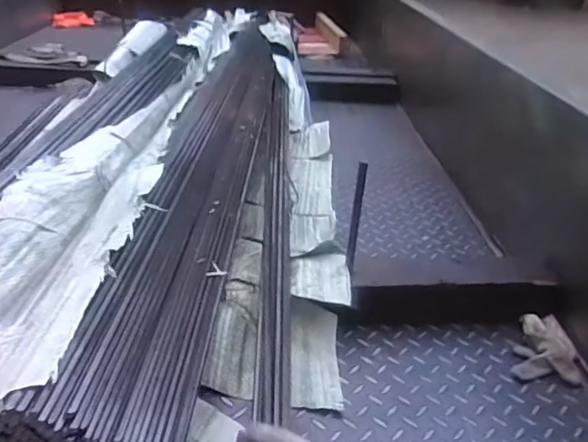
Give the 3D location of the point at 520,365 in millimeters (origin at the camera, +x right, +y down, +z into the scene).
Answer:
(382, 244, 920)

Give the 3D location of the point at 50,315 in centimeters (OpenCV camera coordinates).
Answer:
(-29.2, 11.2, 67.2)

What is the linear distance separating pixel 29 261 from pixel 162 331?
0.23 meters

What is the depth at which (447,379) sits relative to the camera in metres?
0.90

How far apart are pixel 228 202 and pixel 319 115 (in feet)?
3.63

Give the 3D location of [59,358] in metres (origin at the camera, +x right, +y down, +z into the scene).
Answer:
(-0.247, 0.145, 0.591)

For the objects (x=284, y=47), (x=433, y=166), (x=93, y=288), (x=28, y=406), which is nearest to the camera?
(x=28, y=406)

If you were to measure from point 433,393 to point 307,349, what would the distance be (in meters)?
0.21

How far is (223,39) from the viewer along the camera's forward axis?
7.077 ft

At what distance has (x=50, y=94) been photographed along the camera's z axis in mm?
1987

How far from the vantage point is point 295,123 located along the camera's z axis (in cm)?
180.4

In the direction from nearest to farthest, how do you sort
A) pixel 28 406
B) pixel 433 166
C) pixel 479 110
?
1. pixel 28 406
2. pixel 479 110
3. pixel 433 166

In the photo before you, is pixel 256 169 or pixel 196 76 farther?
pixel 196 76

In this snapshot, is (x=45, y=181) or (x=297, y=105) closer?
(x=45, y=181)

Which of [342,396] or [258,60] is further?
[258,60]

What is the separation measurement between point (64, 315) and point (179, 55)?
141.4cm

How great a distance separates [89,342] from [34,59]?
1.82m

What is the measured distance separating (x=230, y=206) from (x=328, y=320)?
1.065 ft

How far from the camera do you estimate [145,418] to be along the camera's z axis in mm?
652

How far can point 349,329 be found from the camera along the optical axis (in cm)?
98.6

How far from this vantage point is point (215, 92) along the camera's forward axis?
1637 mm

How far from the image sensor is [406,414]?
0.83m

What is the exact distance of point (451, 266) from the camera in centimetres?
105.7
